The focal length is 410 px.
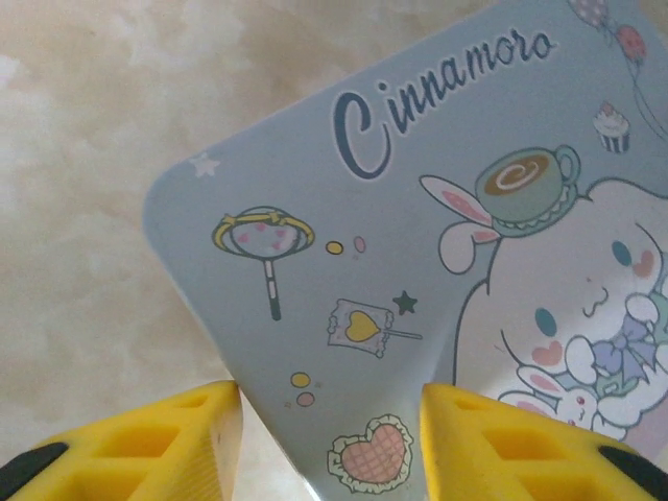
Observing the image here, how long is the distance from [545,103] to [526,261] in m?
0.049

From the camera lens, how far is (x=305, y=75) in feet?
0.617

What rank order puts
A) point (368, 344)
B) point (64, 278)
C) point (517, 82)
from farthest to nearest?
point (64, 278)
point (517, 82)
point (368, 344)

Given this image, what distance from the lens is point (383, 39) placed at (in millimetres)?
202

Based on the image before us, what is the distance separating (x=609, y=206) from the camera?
0.118 metres

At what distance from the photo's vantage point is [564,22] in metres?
0.128

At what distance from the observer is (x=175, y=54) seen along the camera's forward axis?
17.5cm

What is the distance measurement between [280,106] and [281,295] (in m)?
0.116

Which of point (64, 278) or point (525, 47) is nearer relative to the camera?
point (525, 47)

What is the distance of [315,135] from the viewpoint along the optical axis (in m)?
0.102

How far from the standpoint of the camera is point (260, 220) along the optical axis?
3.70 inches

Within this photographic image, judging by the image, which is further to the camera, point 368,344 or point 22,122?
point 22,122

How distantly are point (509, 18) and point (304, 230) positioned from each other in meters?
0.094

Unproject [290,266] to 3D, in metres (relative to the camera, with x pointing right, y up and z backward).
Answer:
(-0.009, -0.004, -0.094)

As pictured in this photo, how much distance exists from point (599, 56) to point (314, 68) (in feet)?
0.373

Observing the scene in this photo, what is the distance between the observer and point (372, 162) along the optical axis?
10.4cm

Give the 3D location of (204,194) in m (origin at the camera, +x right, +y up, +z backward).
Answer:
(-0.029, 0.013, -0.093)
